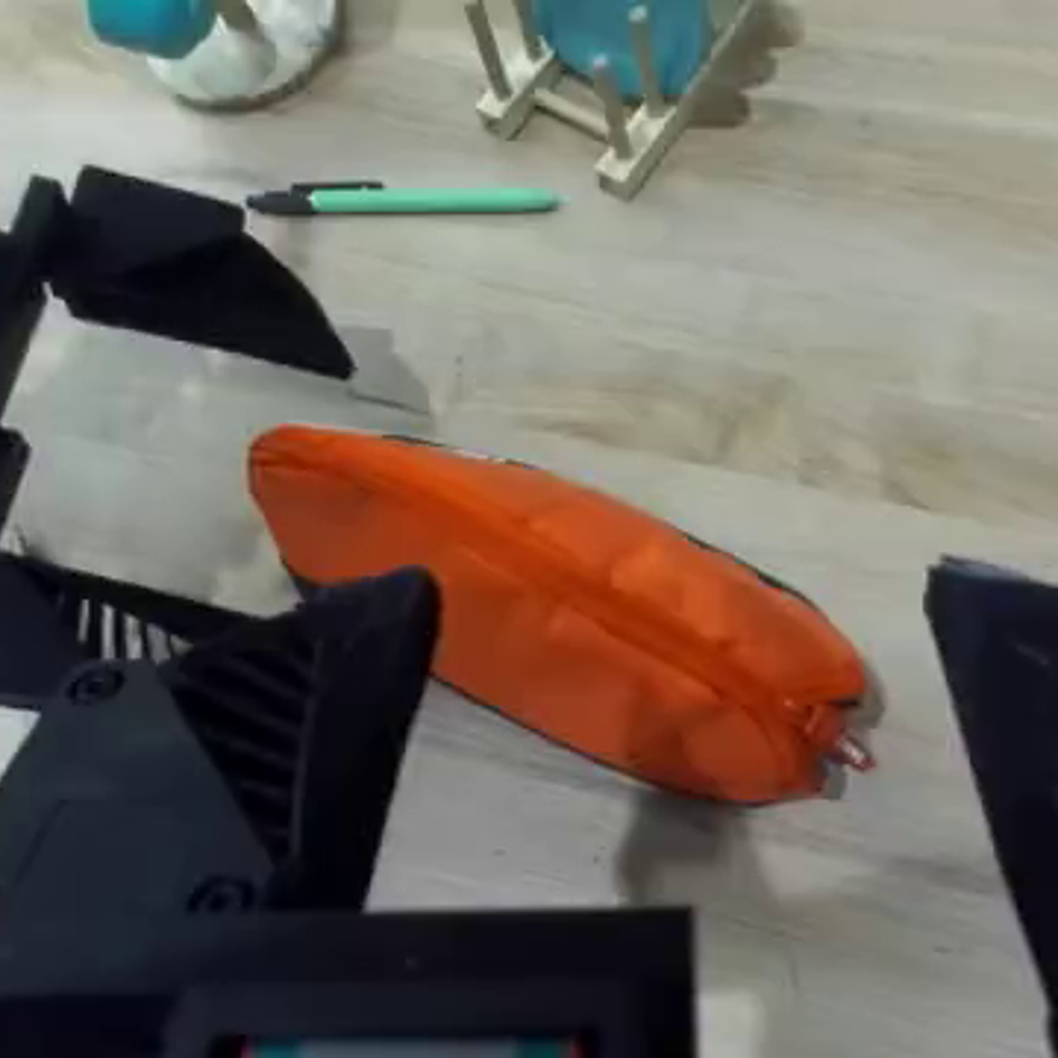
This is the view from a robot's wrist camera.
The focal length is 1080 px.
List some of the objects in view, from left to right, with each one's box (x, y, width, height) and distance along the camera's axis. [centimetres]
- white round stand: [150, 0, 194, 112]; 52.3 cm
- green pen: [247, 182, 311, 35]; 49.4 cm
- orange pencil case: [250, 426, 620, 376]; 33.9 cm

